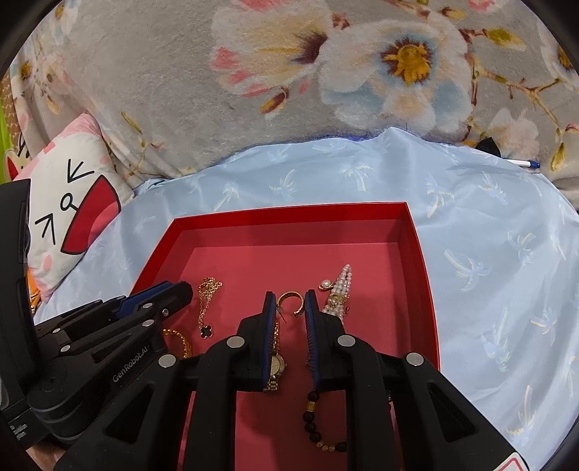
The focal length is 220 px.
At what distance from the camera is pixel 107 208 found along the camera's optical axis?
356 mm

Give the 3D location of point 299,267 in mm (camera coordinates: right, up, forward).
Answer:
(8, -22, 208)

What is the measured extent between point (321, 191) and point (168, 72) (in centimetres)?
30.3

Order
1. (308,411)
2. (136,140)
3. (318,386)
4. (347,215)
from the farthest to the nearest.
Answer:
(136,140)
(347,215)
(308,411)
(318,386)

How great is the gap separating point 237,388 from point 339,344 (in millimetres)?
41

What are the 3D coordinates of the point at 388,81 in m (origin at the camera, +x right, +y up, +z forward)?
(0.126, 0.210, 0.214)

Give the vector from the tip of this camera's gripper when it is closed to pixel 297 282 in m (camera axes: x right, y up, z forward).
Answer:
(0.005, 0.002, 0.069)

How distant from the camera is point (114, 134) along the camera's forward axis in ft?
1.130

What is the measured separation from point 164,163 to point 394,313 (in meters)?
0.486

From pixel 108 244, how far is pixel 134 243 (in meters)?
0.104

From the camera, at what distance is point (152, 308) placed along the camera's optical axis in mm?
110

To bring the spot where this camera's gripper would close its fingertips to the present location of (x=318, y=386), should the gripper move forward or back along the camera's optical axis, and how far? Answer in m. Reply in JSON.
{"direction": "back", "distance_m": 0.063}

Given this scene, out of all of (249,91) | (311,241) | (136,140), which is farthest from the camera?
(136,140)

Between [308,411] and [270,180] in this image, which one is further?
[270,180]

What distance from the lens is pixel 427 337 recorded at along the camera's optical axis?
0.106 meters

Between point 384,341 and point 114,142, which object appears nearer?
point 384,341

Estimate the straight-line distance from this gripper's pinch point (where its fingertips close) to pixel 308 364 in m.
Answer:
0.055

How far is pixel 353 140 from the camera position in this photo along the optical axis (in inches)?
11.76

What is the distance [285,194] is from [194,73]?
0.237 meters

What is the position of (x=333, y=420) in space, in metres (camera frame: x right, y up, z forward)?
(0.028, -0.117, 0.114)

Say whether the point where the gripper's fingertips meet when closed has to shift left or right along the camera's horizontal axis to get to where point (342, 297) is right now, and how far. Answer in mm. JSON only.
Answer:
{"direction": "right", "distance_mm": 38}

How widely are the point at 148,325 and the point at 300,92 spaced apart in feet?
1.029

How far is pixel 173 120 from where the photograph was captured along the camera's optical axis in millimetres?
311

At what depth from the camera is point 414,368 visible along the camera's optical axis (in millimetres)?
60

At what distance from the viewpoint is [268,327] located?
0.293ft

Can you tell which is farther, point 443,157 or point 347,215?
point 443,157

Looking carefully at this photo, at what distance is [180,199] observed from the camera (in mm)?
328
